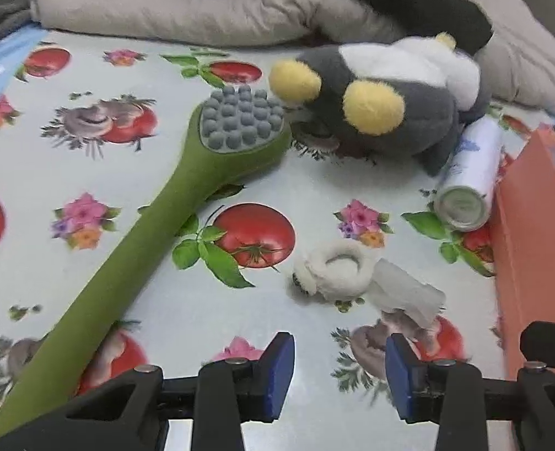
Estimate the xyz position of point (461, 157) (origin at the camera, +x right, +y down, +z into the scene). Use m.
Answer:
(0.200, -0.077, 0.419)

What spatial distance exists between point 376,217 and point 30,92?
0.40 meters

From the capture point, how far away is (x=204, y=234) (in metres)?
0.33

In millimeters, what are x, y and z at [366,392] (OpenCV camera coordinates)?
(60, 117, 270)

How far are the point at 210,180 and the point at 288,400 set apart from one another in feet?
0.61

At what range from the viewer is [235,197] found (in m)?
0.37

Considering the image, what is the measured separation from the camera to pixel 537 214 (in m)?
0.33

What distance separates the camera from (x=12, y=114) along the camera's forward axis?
0.35m

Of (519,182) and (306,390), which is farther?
(519,182)

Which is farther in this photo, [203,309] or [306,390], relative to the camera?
[203,309]

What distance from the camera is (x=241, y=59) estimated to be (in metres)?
0.52

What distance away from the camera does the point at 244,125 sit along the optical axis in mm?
368

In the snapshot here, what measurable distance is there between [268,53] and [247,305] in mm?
391

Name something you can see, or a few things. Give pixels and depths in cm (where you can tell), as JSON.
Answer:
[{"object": "long green massage brush", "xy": [166, 215], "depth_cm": 30.8}, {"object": "fluffy cream hair tie", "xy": [337, 270]}, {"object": "grey-and-white plush penguin", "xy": [386, 105], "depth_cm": 33.9}, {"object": "orange box", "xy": [535, 243], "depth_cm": 31.9}, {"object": "white spray can", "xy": [472, 177], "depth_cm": 38.2}]

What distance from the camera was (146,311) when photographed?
0.28m

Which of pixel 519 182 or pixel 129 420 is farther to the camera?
pixel 519 182

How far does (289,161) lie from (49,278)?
25.2 cm

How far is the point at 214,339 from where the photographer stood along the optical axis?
27.6 centimetres
